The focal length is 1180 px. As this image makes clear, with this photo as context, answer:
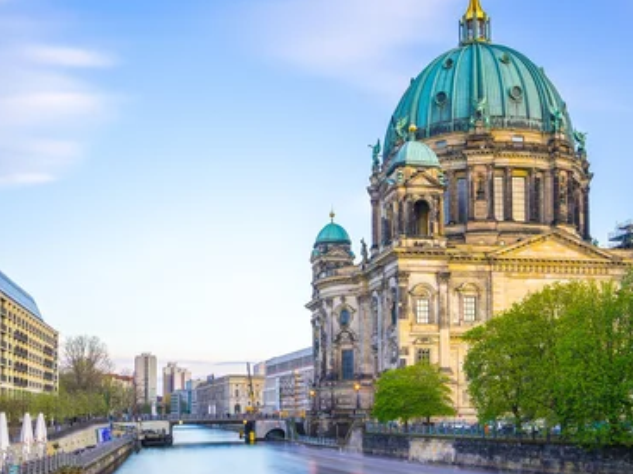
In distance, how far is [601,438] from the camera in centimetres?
7313

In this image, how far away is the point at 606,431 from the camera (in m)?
72.5

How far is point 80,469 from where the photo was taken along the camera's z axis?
79.3m

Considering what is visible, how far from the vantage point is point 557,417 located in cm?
7899

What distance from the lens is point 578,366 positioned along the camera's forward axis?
75605mm

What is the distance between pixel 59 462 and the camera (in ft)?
231

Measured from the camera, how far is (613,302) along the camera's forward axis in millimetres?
79237

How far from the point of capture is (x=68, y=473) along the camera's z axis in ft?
240

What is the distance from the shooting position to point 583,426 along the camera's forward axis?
75307mm
